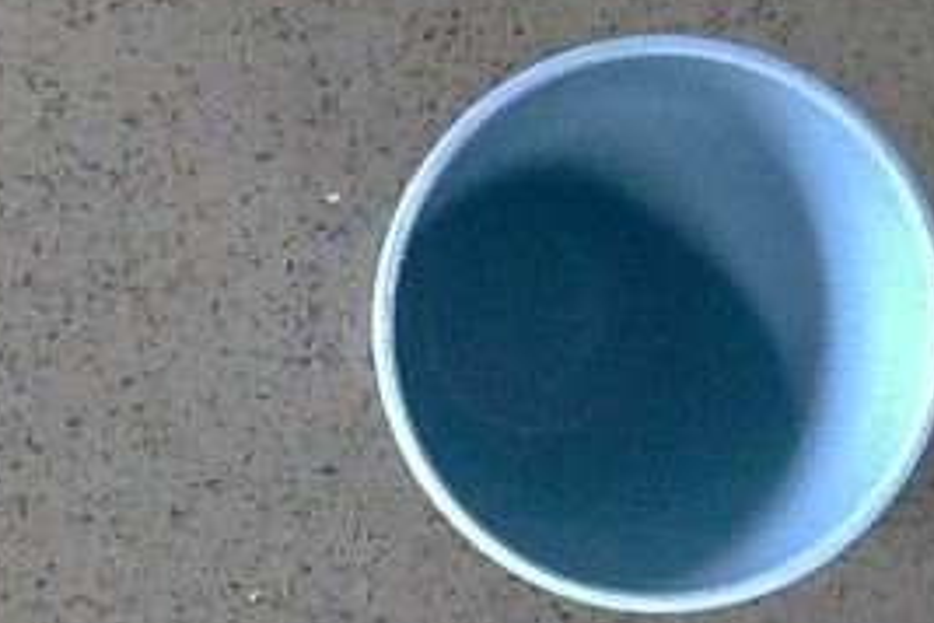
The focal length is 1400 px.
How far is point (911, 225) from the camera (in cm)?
19.1
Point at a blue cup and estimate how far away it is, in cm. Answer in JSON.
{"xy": [669, 288], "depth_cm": 28.8}
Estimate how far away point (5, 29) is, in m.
0.30
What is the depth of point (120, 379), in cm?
29.7
